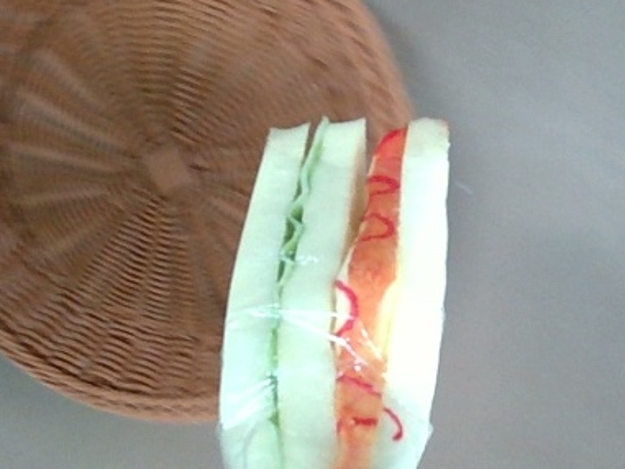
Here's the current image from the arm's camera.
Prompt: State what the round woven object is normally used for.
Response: It is normally used for holding or serving items such as food.

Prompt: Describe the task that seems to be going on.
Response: A wrapped sandwich seems to be being moved to or from a wicker basket.

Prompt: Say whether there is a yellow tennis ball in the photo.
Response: No, there is no yellow tennis ball in the photo.

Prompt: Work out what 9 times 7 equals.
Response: 9 times 7 equals 63.

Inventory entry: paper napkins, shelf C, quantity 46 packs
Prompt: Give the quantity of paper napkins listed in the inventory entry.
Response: 46 packs

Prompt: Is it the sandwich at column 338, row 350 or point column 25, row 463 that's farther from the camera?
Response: point column 25, row 463

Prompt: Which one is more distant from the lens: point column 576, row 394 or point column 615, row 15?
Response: point column 576, row 394

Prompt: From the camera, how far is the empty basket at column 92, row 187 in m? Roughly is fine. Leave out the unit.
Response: 0.41

